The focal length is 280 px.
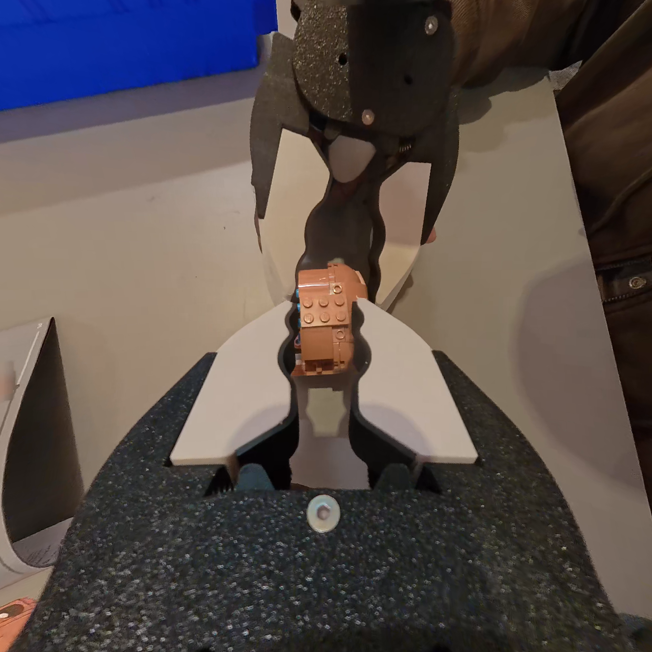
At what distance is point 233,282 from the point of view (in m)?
0.209

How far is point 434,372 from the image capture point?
0.279ft

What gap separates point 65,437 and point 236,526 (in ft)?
0.671

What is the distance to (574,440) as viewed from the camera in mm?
207

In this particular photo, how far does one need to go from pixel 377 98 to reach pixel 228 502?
156 millimetres

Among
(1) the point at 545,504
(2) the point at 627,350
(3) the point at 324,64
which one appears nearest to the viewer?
(1) the point at 545,504

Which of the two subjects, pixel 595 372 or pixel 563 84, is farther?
pixel 563 84

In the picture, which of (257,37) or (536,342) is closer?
(536,342)

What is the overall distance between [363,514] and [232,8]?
30.5 cm

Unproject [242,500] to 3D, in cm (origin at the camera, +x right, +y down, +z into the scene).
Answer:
(-1.5, 3.2, 5.2)

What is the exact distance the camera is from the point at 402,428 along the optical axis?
0.226ft

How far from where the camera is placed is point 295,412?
0.242ft

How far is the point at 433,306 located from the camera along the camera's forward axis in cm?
21.8

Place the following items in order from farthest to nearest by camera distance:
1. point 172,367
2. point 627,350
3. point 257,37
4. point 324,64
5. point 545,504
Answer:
1. point 257,37
2. point 627,350
3. point 172,367
4. point 324,64
5. point 545,504

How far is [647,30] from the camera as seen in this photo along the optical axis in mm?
190

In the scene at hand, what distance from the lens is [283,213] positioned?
0.137 m

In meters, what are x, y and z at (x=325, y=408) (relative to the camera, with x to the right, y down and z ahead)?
(0.000, 0.058, 0.197)

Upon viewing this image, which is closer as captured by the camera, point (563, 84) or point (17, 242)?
point (17, 242)

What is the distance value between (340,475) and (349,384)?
0.200ft

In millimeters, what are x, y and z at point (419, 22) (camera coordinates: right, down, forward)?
(39, -127, 115)

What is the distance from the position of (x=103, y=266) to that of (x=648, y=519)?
435 millimetres

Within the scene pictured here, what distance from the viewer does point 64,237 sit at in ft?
0.669

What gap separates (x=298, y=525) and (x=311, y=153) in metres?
0.141
